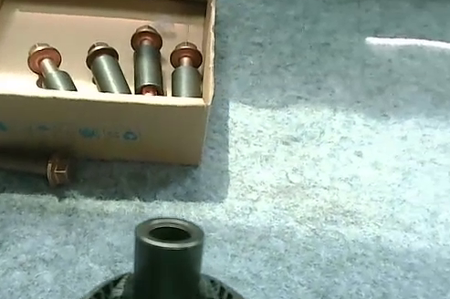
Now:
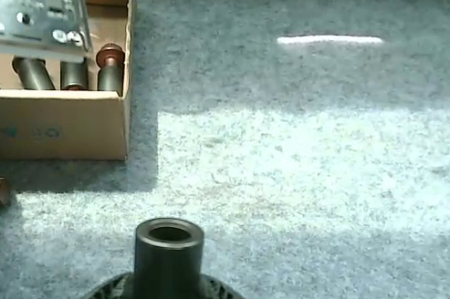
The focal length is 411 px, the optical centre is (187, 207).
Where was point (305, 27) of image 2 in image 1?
[396, 29]
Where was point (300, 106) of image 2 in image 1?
[385, 111]
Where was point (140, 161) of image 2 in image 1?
[214, 152]
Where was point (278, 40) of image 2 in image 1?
[367, 40]
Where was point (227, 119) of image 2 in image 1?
[307, 118]
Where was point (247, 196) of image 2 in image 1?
[321, 200]
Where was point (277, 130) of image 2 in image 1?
[357, 135]
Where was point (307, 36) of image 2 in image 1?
[398, 38]
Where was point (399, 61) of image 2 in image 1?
out of view
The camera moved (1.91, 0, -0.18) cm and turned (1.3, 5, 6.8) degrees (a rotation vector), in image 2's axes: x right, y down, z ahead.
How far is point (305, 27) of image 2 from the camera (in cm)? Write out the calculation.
Same point in image 1: (396, 29)
Lens distortion: small
Without the rotation = (396, 29) rotated by (-1.3, -5, -6.8) degrees = (330, 26)
Disparity in x = 330 - 305 = 25 px
Pixels from centre = 330 - 187 = 143 px
Depth = (focal length · move right - pixels from centre · move ahead) / disparity = (411 · 1.91 - 143 · (-0.18)) / 25 = (785.01 - (-25.74)) / 25 = 810.75 / 25 = 32.4 cm
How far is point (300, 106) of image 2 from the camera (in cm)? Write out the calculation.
Same point in image 1: (385, 111)
Lens distortion: small
Without the rotation = (385, 111) rotated by (-1.3, -5, -6.8) degrees = (330, 104)
Disparity in x = 330 - 300 = 30 px
Pixels from centre = 330 - 187 = 143 px
Depth = (focal length · move right - pixels from centre · move ahead) / disparity = (411 · 1.91 - 143 · (-0.18)) / 30 = (785.01 - (-25.74)) / 30 = 810.75 / 30 = 27.0 cm
